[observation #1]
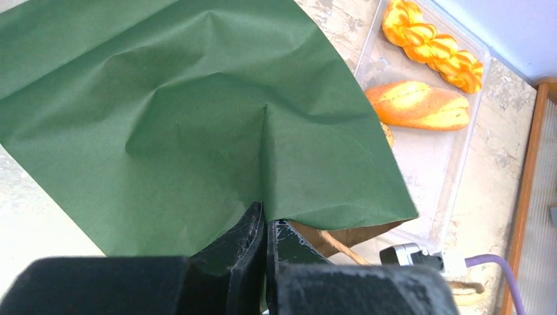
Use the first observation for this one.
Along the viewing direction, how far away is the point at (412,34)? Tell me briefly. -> Around 413 millimeters.
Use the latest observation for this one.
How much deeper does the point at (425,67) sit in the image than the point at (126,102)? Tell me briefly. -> About 241 millimeters further away.
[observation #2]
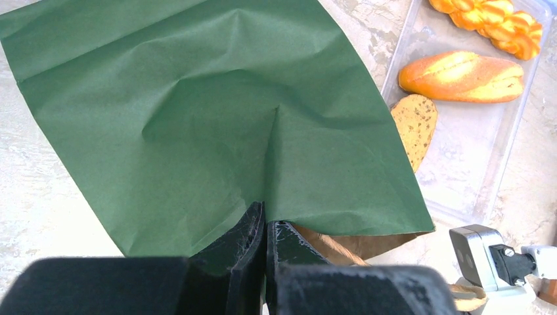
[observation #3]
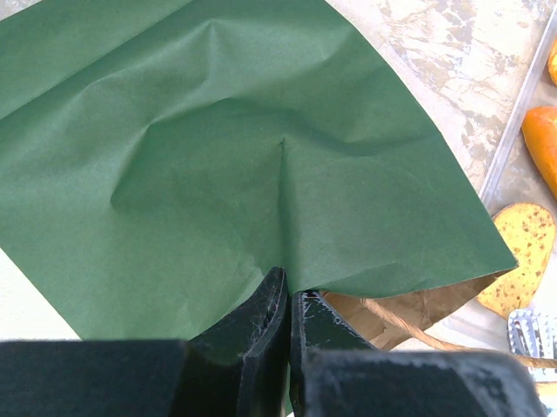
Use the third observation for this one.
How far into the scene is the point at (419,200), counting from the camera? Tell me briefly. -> Its depth is about 141 millimeters.
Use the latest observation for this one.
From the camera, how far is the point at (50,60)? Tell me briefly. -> Around 282 millimeters.
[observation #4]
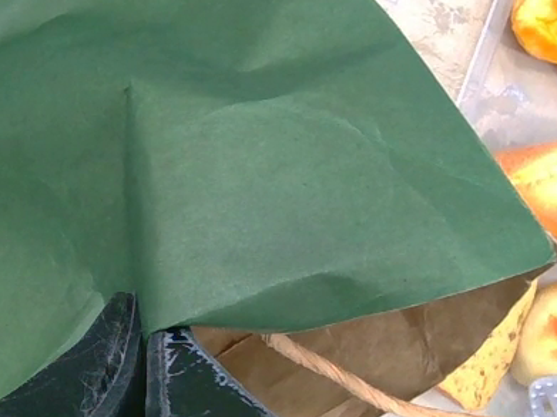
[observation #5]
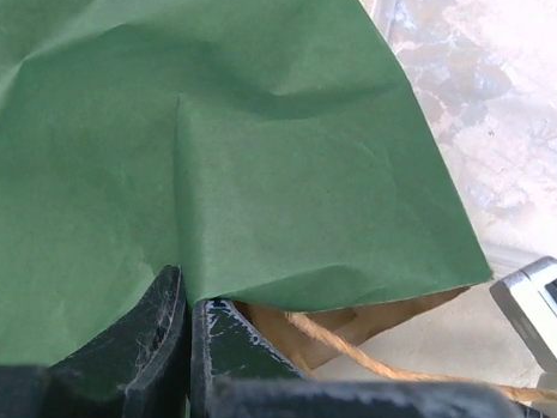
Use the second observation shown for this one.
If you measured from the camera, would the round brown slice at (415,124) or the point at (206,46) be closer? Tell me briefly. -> The point at (206,46), by the look of it.
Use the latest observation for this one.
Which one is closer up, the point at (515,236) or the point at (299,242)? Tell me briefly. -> Looks like the point at (299,242).
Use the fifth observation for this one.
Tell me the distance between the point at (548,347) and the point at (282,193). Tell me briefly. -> Roughly 135 millimeters.
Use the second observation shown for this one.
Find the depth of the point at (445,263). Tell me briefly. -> That's 438 millimeters.
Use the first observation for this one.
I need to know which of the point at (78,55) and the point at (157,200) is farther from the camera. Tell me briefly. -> The point at (78,55) is further.
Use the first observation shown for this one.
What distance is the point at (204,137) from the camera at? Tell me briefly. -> 189 millimeters, roughly.
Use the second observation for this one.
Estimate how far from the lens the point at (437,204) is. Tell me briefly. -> Depth: 429 millimeters.
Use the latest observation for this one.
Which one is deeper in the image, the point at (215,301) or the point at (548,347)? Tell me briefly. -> The point at (548,347) is farther.
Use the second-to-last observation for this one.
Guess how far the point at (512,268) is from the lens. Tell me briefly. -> Its depth is about 133 millimeters.
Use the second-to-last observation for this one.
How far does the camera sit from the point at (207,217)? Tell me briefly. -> About 131 millimeters from the camera.
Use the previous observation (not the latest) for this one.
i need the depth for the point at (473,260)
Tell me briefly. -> 133 millimeters.
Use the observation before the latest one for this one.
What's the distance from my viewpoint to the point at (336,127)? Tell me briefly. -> Its depth is about 149 millimeters.
